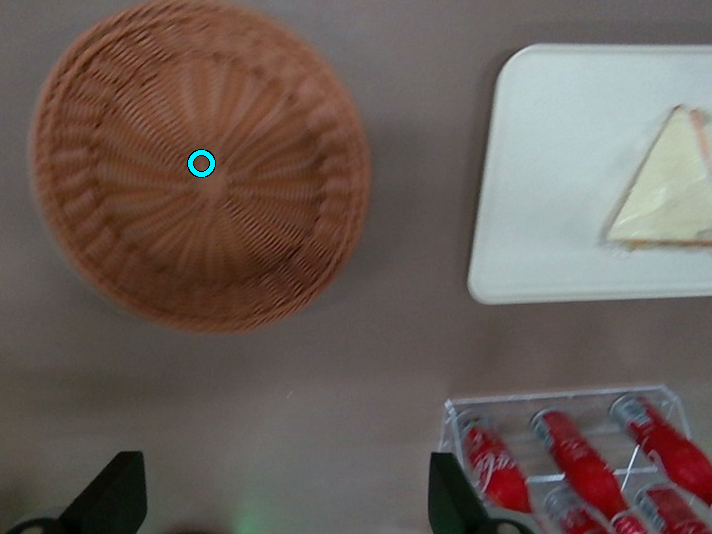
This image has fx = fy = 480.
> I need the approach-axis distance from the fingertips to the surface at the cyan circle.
About 325mm.
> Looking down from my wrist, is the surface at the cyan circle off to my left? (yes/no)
Yes.
